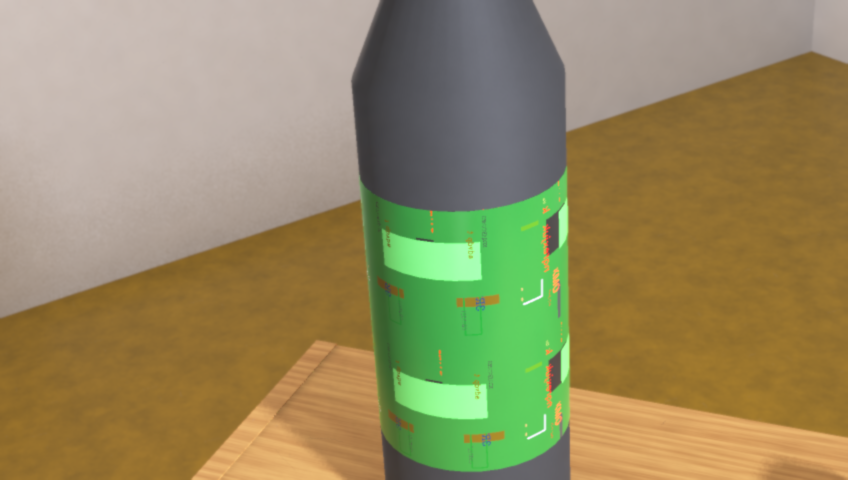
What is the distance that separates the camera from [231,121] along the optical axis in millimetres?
3784

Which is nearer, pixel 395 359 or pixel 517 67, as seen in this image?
pixel 517 67

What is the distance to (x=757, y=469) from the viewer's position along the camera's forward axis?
23.87 inches

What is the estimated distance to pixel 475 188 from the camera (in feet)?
1.625

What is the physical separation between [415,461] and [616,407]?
0.428 ft

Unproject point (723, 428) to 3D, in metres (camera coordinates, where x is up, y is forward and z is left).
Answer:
(-0.082, 0.633, -0.131)

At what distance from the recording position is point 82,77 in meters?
3.511

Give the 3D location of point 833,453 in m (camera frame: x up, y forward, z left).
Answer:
(-0.090, 0.613, -0.173)

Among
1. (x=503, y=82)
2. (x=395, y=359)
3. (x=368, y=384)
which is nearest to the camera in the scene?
(x=503, y=82)

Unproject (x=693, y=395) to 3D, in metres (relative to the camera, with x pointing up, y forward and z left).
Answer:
(-0.337, 3.150, -0.584)

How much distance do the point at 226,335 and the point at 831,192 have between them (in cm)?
170.2

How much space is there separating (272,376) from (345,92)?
3.157 feet

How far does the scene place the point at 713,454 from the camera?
617mm

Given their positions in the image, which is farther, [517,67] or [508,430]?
[508,430]

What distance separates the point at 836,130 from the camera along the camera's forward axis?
14.245 ft

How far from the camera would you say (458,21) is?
480mm

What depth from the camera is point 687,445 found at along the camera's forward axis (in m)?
0.624

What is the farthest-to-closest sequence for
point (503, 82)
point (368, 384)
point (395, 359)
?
point (368, 384)
point (395, 359)
point (503, 82)

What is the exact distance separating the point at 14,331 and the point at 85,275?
0.245 m

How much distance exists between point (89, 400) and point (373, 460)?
275.3 centimetres

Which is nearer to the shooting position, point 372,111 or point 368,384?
point 372,111

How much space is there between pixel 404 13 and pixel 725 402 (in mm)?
2746

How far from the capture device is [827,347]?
3289 millimetres
